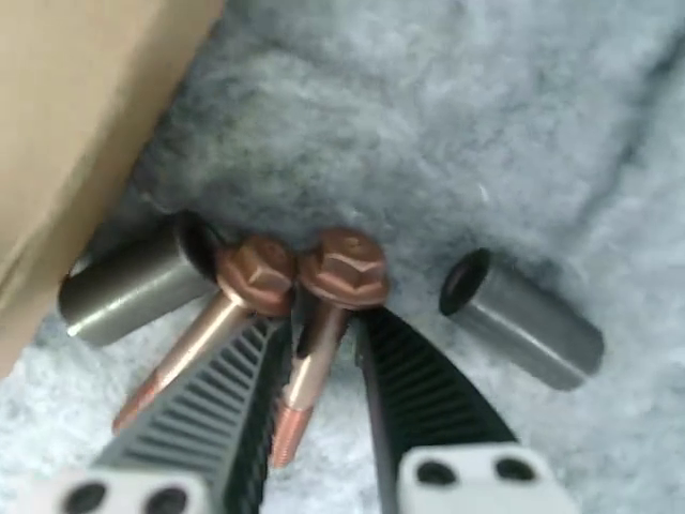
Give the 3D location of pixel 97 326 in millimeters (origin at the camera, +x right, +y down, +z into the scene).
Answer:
(-57, 15, 114)

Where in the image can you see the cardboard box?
[87,119]

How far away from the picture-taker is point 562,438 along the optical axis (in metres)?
0.15

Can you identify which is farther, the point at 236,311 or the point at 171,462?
the point at 236,311

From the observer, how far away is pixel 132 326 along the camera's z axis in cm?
11.4

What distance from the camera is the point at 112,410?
148 millimetres

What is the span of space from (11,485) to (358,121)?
0.17 metres

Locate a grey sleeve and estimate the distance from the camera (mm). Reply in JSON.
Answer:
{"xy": [130, 290], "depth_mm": 108}

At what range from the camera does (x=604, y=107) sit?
0.346ft

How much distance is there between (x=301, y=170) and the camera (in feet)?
0.38

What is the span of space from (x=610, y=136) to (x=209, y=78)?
0.09 meters

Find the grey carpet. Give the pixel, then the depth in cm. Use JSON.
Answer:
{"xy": [450, 129], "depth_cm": 11.1}

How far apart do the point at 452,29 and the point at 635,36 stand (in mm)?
36

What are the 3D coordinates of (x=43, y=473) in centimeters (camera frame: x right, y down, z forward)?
(-9.9, 7.0, 15.9)

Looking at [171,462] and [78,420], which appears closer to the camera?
[171,462]

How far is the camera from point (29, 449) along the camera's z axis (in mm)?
155

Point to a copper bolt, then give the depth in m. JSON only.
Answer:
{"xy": [322, 343], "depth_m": 0.118}

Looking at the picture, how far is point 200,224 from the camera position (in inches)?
4.60

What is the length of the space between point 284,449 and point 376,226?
0.219 feet

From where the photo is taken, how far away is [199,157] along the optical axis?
0.12 m

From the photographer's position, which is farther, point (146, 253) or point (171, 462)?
point (146, 253)
